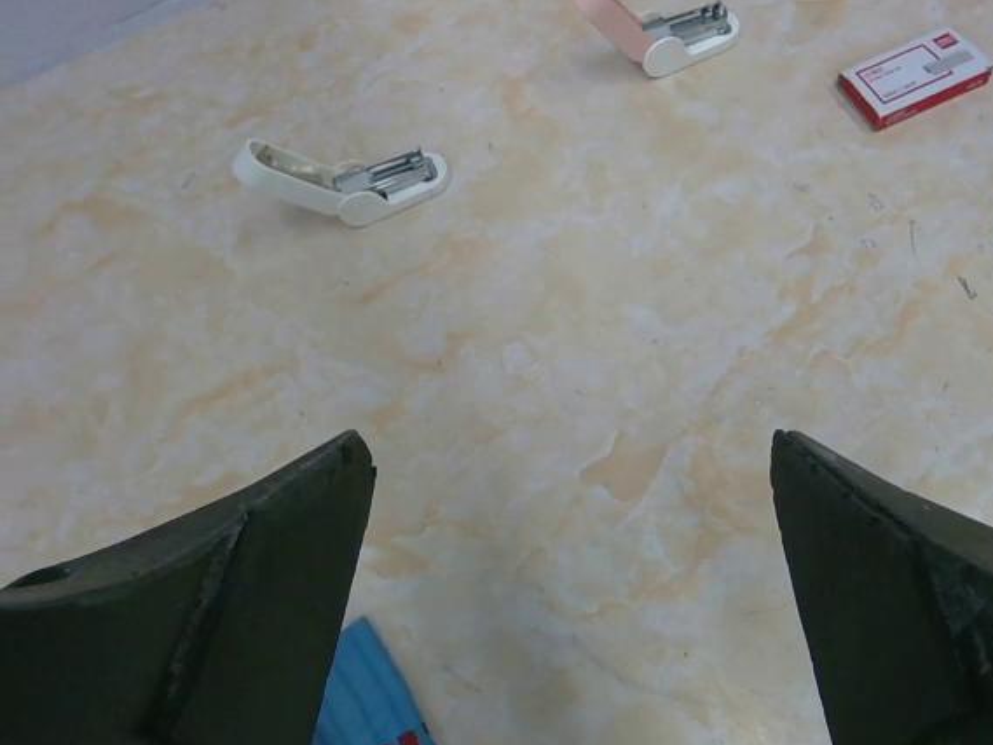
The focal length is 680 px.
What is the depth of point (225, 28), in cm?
48.8
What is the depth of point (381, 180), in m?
0.383
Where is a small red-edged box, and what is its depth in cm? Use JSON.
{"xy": [932, 70], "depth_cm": 36.3}
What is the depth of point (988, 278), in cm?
32.3
